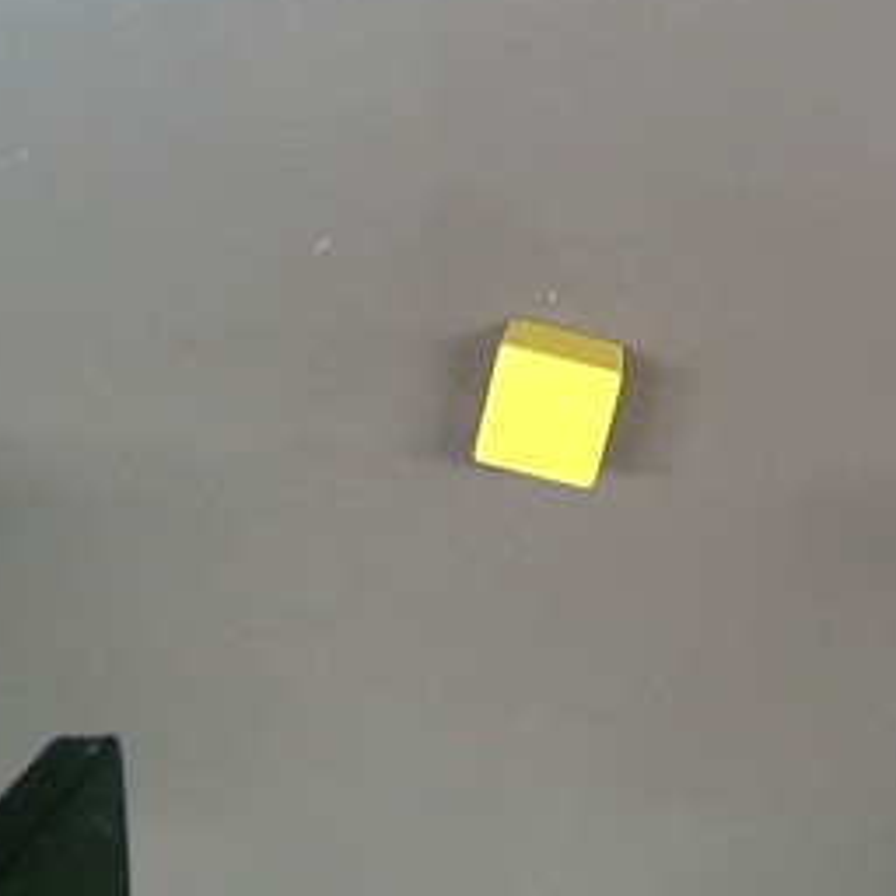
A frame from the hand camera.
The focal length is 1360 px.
Side to side, the width of the block is about 51 mm.
The depth of the block is 536 mm.
